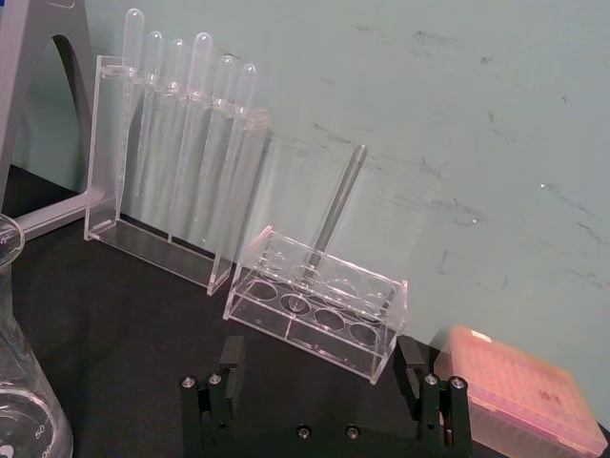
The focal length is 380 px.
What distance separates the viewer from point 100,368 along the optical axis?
0.27 meters

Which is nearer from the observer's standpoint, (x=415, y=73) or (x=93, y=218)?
(x=415, y=73)

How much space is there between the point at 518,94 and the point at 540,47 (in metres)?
0.04

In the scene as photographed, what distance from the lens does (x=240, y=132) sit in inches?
13.29

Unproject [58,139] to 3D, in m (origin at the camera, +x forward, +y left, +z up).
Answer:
(0.460, 0.302, 0.111)

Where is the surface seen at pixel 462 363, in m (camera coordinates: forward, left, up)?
(0.330, -0.142, -0.118)

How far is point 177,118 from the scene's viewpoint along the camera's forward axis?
39.0 cm

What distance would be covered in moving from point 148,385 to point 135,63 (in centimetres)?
27.7

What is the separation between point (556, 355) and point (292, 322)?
278 mm

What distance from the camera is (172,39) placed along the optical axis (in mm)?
377

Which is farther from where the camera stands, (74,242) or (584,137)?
(74,242)

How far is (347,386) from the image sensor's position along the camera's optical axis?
1.088 feet

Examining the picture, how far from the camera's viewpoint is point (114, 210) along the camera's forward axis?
0.43 m

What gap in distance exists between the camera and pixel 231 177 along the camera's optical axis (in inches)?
14.92

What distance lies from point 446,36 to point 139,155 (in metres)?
0.33

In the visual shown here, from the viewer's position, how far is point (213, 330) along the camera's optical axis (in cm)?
34.1

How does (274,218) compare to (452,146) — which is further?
(274,218)

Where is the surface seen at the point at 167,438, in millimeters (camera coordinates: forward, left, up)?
(245, 89, -138)

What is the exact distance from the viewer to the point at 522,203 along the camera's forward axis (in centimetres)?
34.2

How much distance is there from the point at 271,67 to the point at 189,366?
28.0 cm

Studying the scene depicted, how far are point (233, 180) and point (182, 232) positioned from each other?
13.1cm
